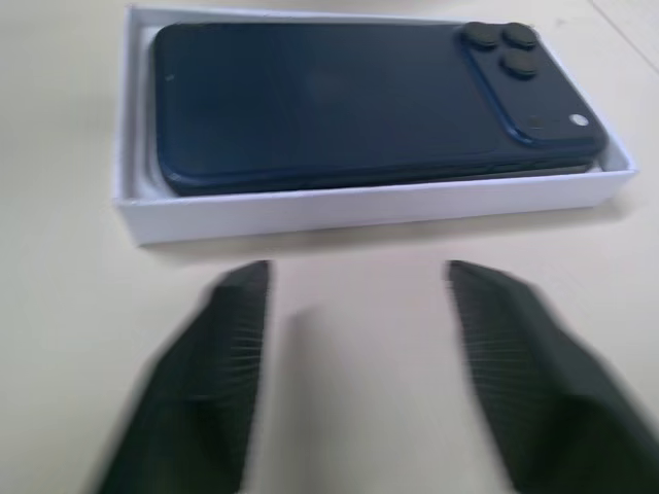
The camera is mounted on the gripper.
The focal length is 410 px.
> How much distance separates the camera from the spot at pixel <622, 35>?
24.5 cm.
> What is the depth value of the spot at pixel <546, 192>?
14.7 cm.
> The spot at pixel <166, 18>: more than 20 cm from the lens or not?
No.
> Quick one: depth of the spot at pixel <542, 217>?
15.7 cm.
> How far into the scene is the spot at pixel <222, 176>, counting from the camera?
11.6 cm.
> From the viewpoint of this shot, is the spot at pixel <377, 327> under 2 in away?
No.
